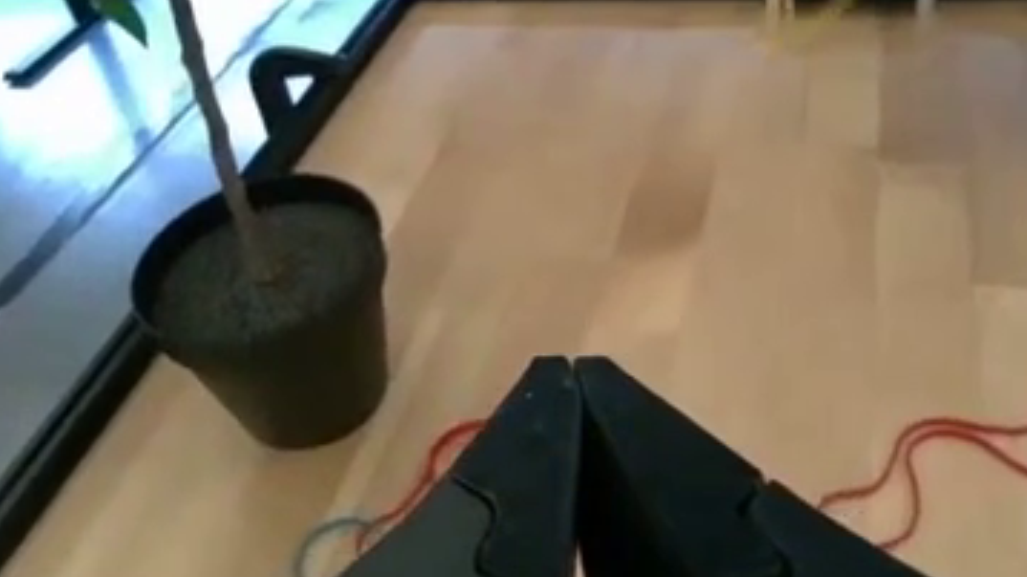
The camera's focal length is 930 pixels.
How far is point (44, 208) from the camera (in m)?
2.252
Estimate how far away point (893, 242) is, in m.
0.504
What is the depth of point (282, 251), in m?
0.456
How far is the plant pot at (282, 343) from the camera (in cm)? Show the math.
Real size ≈ 11.3 cm
Edge pixels: (136, 312), (382, 312)
Apparent size = 382 − 136 = 246 px
Distance = focal length × real size ÷ apparent size = 930 × 11.3 ÷ 246 = 42.7 cm
